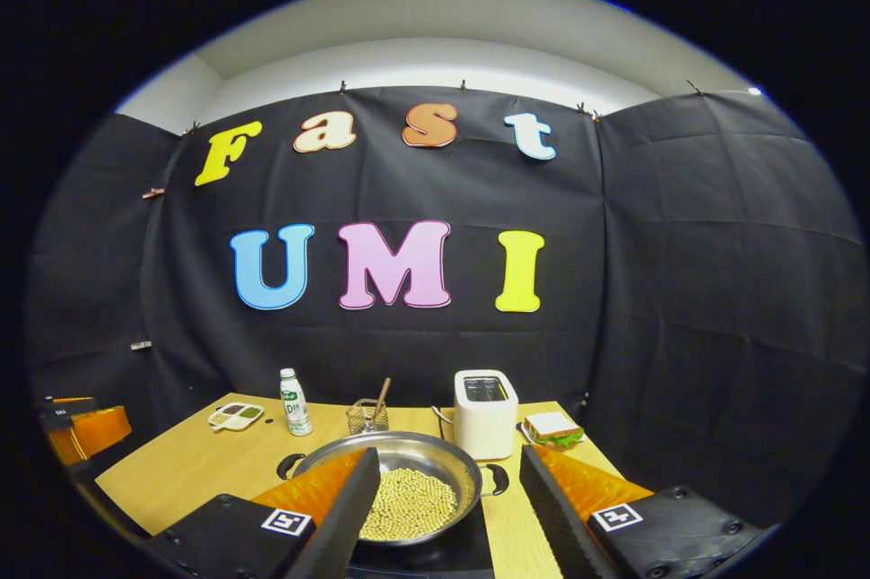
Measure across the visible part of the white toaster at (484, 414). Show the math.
True size ≈ 12.6 cm
Opposite edges: (454, 414), (517, 416)
Size in the image = √((517 - 454)² + (416 - 414)²) = 63 px
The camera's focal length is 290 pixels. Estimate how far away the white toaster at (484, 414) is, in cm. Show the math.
Depth = focal length × true size / size in the image = 290 × 12.6 / 63 = 58.0 cm
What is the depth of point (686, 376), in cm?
68.2
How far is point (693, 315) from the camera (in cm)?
67.1
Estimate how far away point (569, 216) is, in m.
0.955
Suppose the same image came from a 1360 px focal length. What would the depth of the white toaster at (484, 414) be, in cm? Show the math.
Depth = focal length × true size / size in the image = 1360 × 12.6 / 63 = 272.0 cm
